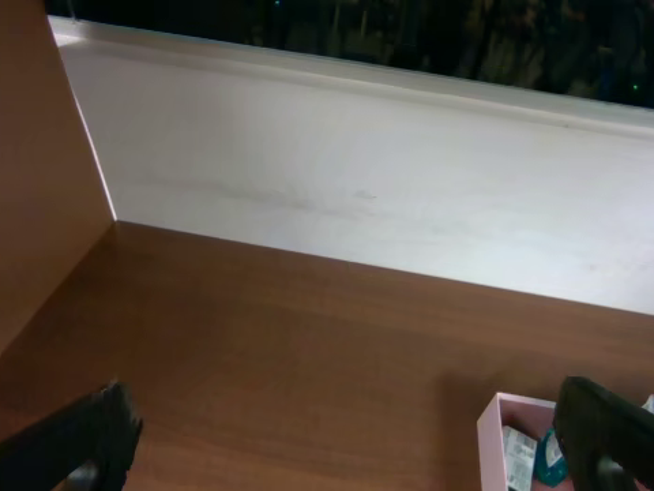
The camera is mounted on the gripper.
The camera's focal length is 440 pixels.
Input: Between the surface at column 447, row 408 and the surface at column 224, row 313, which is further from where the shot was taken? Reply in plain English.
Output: It would be the surface at column 224, row 313.
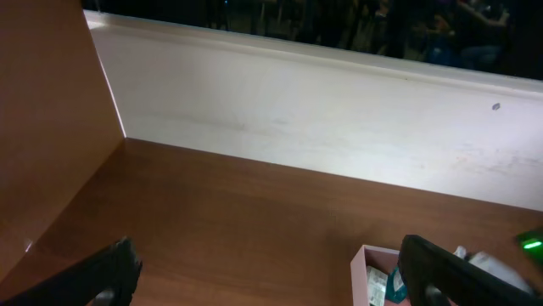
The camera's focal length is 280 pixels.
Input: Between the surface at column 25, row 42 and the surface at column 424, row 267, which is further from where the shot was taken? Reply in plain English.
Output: It would be the surface at column 25, row 42.
